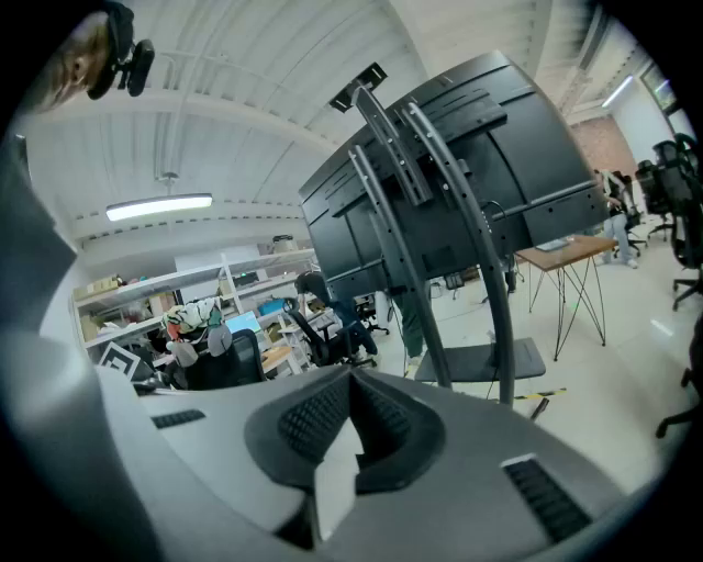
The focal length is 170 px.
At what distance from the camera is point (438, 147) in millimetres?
326

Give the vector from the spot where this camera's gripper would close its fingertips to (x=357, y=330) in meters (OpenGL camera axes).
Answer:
(0.079, -0.535, -1.710)

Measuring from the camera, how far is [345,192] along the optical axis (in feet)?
1.903

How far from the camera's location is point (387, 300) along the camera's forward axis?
1646 millimetres

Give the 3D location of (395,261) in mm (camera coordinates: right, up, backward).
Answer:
(160, 61, -581)

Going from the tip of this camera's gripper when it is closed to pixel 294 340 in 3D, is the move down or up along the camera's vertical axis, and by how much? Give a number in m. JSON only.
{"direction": "down", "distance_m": 0.761}

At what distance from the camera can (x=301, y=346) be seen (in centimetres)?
198.6

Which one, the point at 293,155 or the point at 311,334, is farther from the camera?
the point at 293,155

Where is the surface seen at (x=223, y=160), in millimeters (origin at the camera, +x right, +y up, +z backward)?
(-1527, 1416, -1441)

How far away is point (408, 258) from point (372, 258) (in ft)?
0.736

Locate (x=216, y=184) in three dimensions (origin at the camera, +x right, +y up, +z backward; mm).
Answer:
(-1842, 1291, -1729)

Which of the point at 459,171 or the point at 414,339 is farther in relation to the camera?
the point at 414,339

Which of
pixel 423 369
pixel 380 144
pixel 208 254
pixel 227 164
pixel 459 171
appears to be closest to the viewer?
pixel 459 171

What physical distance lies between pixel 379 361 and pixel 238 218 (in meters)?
3.333

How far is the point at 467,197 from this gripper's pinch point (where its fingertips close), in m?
0.429

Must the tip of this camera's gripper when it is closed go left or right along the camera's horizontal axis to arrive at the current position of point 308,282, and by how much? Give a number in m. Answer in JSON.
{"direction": "left", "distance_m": 0.512}

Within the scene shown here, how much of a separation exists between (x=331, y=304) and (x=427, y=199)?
1628mm

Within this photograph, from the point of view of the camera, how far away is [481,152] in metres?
0.347

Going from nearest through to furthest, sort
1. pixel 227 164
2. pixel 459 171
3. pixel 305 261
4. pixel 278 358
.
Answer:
pixel 459 171, pixel 278 358, pixel 227 164, pixel 305 261

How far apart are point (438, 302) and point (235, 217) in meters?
4.162

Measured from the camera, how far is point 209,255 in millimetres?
2361

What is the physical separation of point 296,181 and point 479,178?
286.2 cm

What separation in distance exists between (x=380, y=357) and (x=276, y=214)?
10.478ft

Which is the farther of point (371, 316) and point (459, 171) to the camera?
point (371, 316)

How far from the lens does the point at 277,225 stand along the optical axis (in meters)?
3.316

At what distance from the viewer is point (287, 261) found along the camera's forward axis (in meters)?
3.114

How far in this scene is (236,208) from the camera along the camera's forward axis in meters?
2.375
